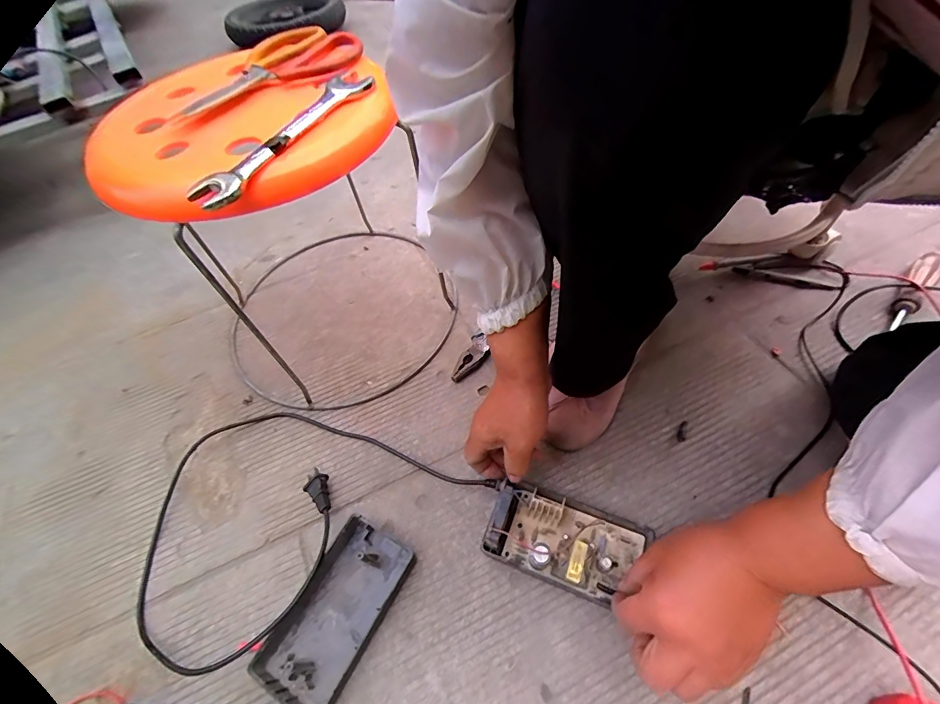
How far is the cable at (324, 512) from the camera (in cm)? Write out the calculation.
Opposite edges: (180, 675), (479, 479)
True span ~ 40.1 cm
Span in the image = sqrt((479 - 180)**2 + (675 - 479)**2) = 358 px
Focal length ~ 410 px
Depth = focal length * true span / span in the image = 410 * 40.1 / 358 = 45.9 cm
